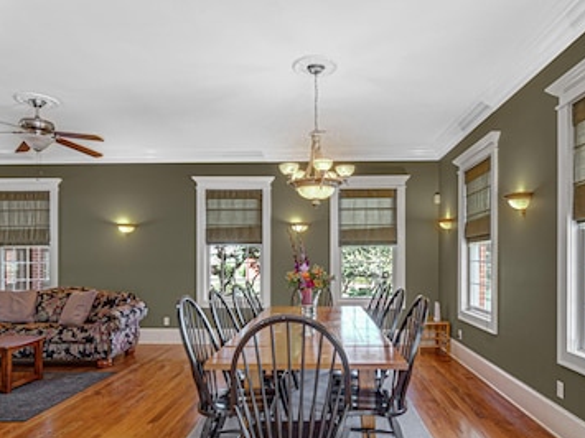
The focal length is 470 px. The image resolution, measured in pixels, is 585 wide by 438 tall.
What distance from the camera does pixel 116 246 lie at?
7311mm

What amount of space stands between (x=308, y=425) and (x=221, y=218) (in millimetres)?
5333

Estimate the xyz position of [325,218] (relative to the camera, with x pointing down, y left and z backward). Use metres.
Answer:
(0.02, -0.51, -7.07)

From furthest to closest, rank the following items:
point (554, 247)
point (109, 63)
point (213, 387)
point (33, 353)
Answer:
1. point (33, 353)
2. point (109, 63)
3. point (554, 247)
4. point (213, 387)

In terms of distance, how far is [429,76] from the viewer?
14.3 ft

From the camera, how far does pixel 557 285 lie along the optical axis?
3255 mm

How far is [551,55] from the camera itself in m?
3.54

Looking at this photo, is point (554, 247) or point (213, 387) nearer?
point (213, 387)

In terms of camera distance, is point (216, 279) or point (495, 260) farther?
point (216, 279)

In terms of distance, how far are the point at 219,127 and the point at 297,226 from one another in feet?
6.19

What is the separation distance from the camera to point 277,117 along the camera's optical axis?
5580mm

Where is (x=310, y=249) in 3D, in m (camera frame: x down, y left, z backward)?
(0.48, -0.29, -7.03)

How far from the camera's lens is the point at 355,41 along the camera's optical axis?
369 cm

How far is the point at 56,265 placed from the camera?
732cm

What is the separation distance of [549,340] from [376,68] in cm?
263

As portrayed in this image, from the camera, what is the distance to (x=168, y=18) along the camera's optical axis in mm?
3432

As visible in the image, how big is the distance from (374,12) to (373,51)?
23.5 inches

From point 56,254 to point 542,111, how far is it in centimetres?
680

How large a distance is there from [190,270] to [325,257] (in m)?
2.06

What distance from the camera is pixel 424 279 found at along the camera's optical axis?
6887mm

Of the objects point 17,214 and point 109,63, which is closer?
point 109,63

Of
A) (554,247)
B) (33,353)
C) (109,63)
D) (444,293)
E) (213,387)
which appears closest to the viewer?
(213,387)

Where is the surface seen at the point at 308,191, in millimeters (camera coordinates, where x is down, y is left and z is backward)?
(-229, -160, -4334)
